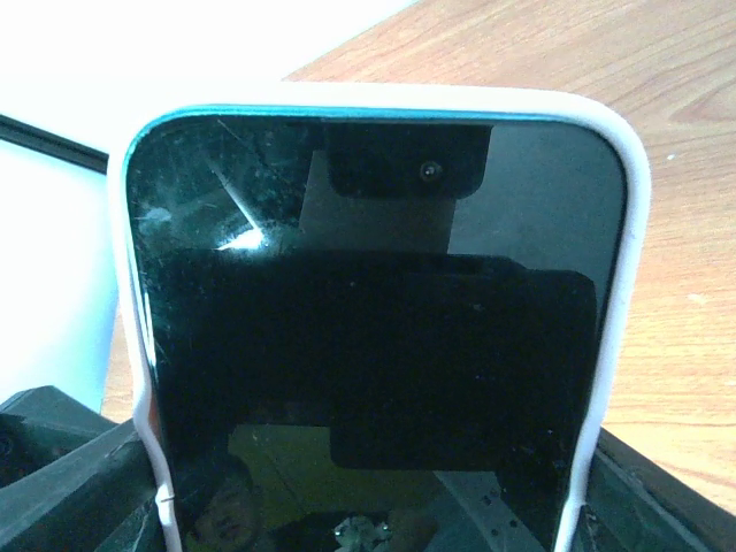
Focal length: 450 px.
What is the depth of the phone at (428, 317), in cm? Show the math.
Physical span ≈ 7.4 cm
Edges: (124, 317), (625, 317)
Span in pixels = 625 − 124 = 501 px
Depth = focal length × physical span ÷ span in pixels = 450 × 7.4 ÷ 501 = 6.6 cm
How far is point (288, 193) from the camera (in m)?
0.063
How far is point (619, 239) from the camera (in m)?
0.062
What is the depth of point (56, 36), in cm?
49.1
